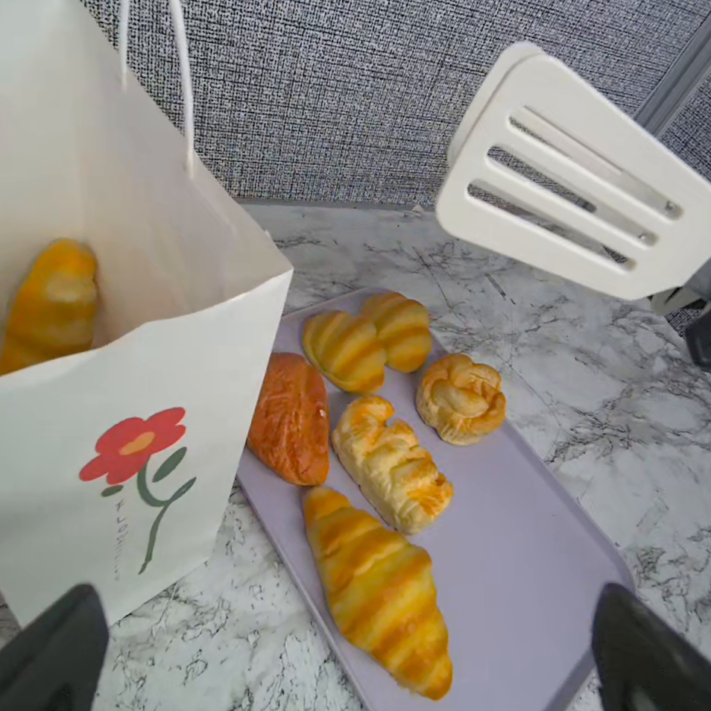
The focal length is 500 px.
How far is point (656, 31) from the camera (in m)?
0.713
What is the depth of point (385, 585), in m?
0.336
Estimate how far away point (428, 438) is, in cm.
48.1
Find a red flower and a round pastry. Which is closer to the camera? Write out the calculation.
Red flower: pixel (136, 438), depth: about 17.8 cm
Round pastry: pixel (459, 388), depth: about 47.0 cm
Compare the depths: 17.8 < 47.0
Closer: red flower
